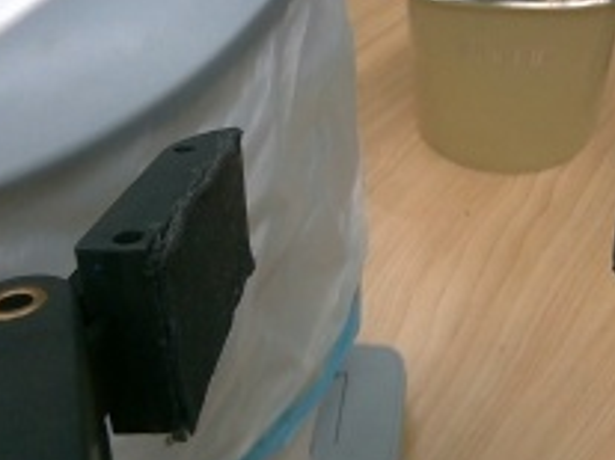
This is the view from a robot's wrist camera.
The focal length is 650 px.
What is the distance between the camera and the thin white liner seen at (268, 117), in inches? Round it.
Around 5 in.

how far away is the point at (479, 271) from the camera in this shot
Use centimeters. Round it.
I'd estimate 38 cm.

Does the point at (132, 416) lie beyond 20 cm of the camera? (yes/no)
no

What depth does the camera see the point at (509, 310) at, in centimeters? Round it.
The point at (509, 310) sits about 36 cm away.

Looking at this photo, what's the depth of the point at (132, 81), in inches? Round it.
About 4 in.

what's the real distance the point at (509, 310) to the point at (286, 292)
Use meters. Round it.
approx 0.23 m

